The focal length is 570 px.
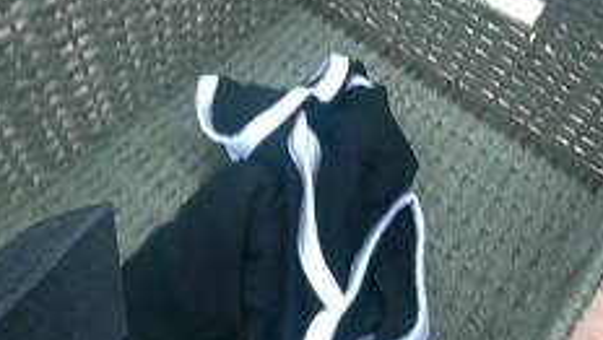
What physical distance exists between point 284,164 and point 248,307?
6.9 cm

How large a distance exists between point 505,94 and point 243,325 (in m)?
0.231

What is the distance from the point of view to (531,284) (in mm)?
303

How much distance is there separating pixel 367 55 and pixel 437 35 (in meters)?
0.051

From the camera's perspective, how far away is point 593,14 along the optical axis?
0.291 meters

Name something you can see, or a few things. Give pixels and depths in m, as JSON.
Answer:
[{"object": "garment", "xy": [326, 253], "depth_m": 0.258}]

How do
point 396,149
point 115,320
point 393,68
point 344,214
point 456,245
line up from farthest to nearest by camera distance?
point 393,68, point 456,245, point 396,149, point 344,214, point 115,320

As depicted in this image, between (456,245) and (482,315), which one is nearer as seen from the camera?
(482,315)

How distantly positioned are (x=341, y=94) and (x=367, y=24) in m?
0.106

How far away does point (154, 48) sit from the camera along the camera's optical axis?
334 millimetres

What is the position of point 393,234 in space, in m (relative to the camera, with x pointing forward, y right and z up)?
(0.291, 0.048, -0.034)

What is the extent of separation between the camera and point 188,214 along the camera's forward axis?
0.248 metres

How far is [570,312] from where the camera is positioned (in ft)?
0.564

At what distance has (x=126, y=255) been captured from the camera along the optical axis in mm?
301

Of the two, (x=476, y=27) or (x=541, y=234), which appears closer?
(x=541, y=234)

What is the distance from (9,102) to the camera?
10.86 inches

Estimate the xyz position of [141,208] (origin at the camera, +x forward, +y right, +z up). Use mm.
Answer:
(318, -88, -22)

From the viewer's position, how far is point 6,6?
0.809 feet
